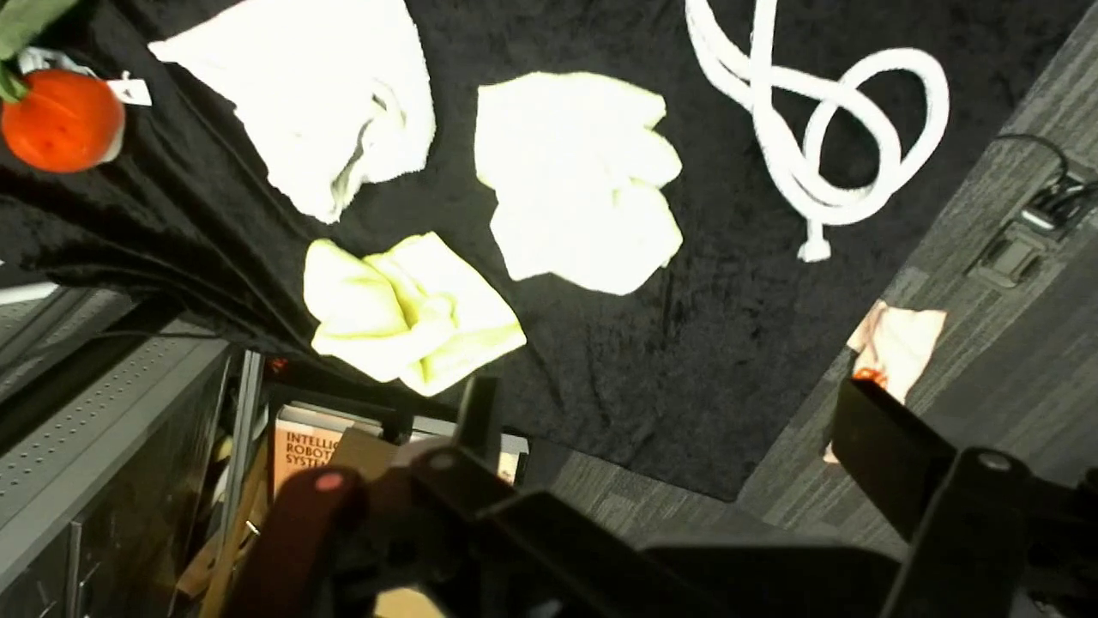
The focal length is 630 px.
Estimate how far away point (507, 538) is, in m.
0.087
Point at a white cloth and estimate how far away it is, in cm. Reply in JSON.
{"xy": [325, 95], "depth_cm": 47.9}
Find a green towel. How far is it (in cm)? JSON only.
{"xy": [412, 318], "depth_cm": 55.8}
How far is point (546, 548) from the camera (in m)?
0.085
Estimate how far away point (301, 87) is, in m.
0.499
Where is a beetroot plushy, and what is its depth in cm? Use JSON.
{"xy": [63, 124], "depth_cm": 47.2}
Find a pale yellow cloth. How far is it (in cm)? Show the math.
Location: (576, 178)
Edges: (576, 72), (579, 286)
Size in the image = √((579 - 576)² + (286 - 72)²) = 214 px
Physical size ≈ 17.6 cm
Distance = focal length · physical size / size in the image = 630 · 17.6 / 214 = 51.8 cm
